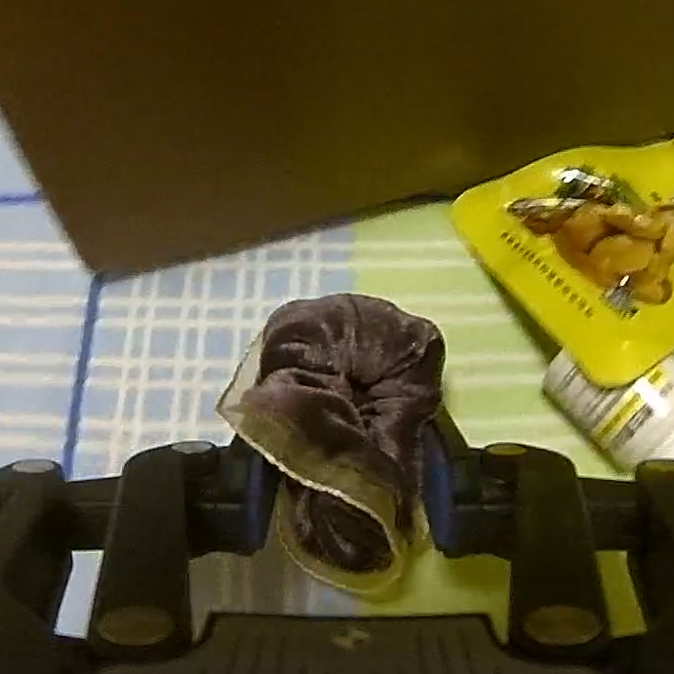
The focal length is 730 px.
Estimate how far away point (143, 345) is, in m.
0.18
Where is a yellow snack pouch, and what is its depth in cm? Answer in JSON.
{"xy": [644, 246], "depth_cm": 17.1}
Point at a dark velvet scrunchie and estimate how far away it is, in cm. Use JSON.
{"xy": [345, 402], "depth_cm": 12.6}
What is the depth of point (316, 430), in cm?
12.1
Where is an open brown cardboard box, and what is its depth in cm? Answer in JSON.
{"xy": [467, 11], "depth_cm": 14.7}
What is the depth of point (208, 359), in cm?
18.2
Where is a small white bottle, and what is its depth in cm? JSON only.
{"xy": [647, 425], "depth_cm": 14.8}
